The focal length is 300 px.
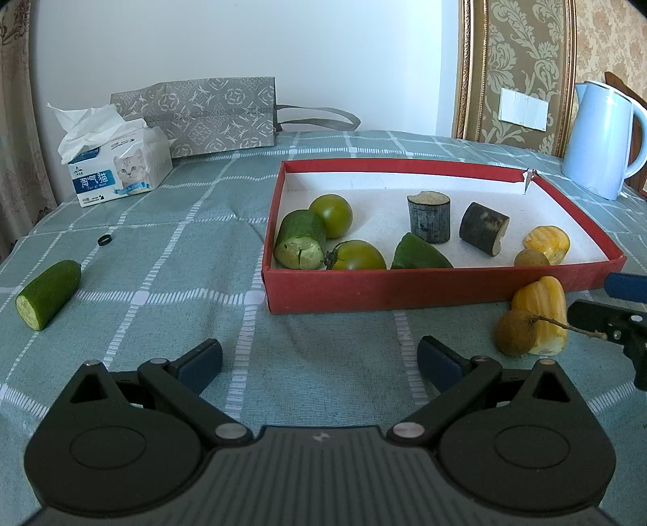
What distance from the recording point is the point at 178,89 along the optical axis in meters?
0.386

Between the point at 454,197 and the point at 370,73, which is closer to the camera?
the point at 454,197

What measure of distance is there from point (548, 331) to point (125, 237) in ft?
1.161

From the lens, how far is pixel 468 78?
55.4 cm

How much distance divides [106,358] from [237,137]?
39.1cm

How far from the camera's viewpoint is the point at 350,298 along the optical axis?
0.561ft

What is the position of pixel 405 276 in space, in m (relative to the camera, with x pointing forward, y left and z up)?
(0.160, -0.046, -0.004)

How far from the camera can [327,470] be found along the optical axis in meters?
0.048

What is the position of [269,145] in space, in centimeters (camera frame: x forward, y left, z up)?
(44.4, 8.1, 19.5)

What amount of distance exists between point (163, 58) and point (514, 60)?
91.2cm

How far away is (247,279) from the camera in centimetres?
20.7

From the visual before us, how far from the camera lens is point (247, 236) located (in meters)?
0.251

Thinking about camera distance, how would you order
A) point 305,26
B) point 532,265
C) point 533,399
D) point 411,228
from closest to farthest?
point 533,399
point 532,265
point 411,228
point 305,26

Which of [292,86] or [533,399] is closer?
[533,399]

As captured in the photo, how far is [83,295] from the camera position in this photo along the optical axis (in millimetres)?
190

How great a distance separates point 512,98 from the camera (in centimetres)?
57.9

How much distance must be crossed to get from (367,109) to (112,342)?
0.757m

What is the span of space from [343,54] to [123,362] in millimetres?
769

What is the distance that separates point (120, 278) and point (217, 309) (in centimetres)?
10.2

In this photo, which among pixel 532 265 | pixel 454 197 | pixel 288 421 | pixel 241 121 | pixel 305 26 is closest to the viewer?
pixel 288 421

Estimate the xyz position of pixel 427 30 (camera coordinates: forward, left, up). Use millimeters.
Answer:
(563, -273, 617)

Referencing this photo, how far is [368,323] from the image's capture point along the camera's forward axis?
175mm

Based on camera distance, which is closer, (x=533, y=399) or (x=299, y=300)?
(x=533, y=399)
